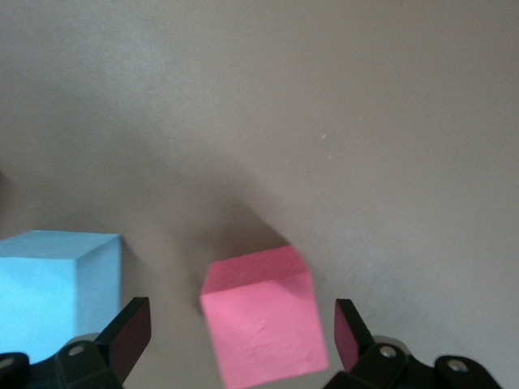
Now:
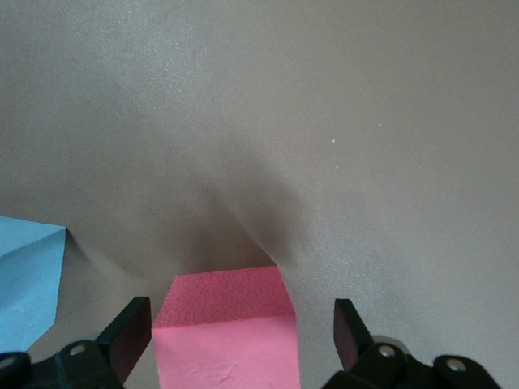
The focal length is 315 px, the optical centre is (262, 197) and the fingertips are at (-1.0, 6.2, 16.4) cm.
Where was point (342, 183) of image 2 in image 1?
[337, 171]
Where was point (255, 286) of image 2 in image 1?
[275, 260]
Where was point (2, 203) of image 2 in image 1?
[70, 220]
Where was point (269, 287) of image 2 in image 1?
[287, 259]
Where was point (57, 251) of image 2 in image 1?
[115, 254]
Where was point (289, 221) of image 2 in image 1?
[297, 209]
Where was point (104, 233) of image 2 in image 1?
[149, 236]
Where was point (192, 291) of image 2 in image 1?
[226, 270]
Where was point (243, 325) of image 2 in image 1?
[269, 285]
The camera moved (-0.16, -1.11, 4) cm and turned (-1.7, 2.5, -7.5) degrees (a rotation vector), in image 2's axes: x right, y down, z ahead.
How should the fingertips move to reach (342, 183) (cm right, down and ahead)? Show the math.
In image 1: (337, 171)
Lens distortion: small
Corrected for the turn = (337, 171) rotated by (1.7, -2.5, 7.5) degrees = (326, 171)
Disparity in x = 326 - 342 = -16 px
Pixels from centre = 326 - 262 = 64 px
Depth = (focal length × move right - pixels from centre × move ahead) / disparity = (315 × (-0.16) - 64 × 4) / (-16) = (-50.4 - 256) / (-16) = -306.4 / (-16) = 19.1 cm
Right of the camera = (x - centre x) × depth / focal length = (342 - 262) × 19.1 / 315 = 4.9 cm
Down from the camera = (y - centre y) × depth / focal length = (183 - 197) × 19.1 / 315 = -0.8 cm
Offset = (right, down, depth) - fingertips = (4.9, -0.8, 19.1) - (-1.0, 6.2, 16.4) = (5.9, -7.0, 2.7) cm
Between the fingers? no
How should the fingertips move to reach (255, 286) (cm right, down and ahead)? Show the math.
In image 1: (275, 260)
Lens distortion: small
Corrected for the turn = (275, 260) rotated by (1.7, -2.5, 7.5) degrees = (254, 251)
Disparity in y = 251 - 286 = -35 px
Pixels from centre = 251 - 197 = 54 px
Depth = (focal length × move down - pixels from centre × move ahead) / disparity = (315 × (-1.11) - 54 × 4) / (-35) = (-349.65 - 216) / (-35) = -565.65 / (-35) = 16.2 cm
Right of the camera = (x - centre x) × depth / focal length = (255 - 262) × 16.2 / 315 = -0.4 cm
Down from the camera = (y - centre y) × depth / focal length = (286 - 197) × 16.2 / 315 = 4.6 cm
Offset = (right, down, depth) - fingertips = (-0.4, 4.6, 16.2) - (-1.0, 6.2, 16.4) = (0.6, -1.6, -0.2) cm
Between the fingers? maybe
